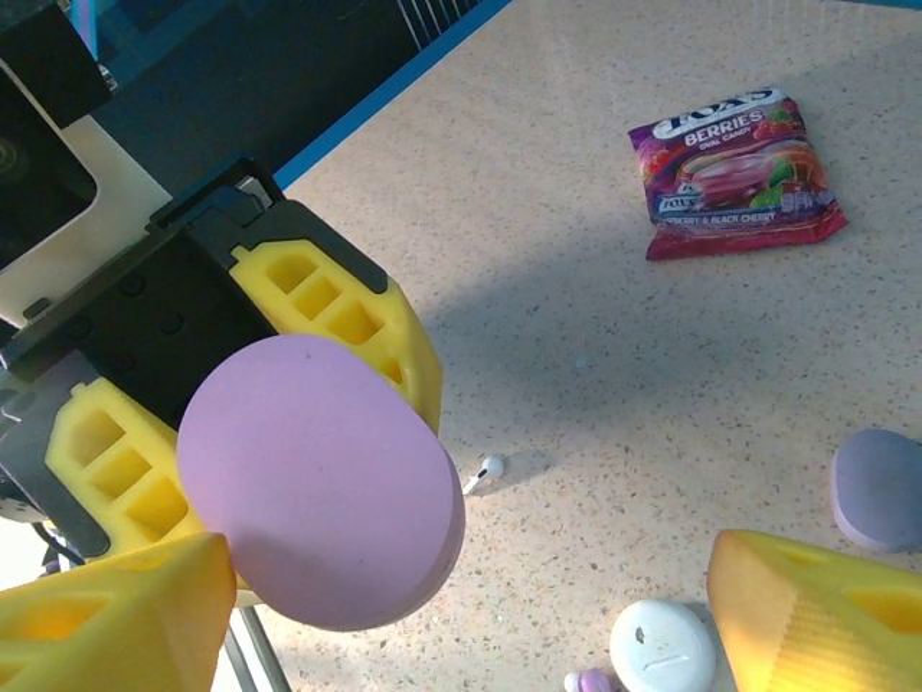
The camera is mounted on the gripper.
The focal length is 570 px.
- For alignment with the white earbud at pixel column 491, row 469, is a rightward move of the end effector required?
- yes
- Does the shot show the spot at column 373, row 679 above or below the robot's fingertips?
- below
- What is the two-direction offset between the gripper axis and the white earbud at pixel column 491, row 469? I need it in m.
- right 0.02 m and down 0.16 m
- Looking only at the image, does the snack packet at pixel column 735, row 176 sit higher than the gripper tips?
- yes
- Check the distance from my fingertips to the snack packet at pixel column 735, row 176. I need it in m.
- 0.39 m
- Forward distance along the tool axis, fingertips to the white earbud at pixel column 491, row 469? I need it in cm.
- 23 cm
